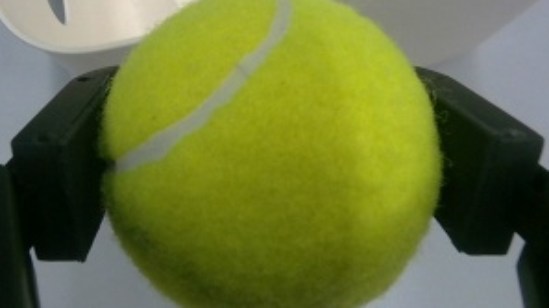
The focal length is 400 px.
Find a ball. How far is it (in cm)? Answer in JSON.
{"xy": [268, 142], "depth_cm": 5.2}
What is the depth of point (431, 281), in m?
0.23
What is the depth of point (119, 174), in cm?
6.1
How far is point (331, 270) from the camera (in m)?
0.05
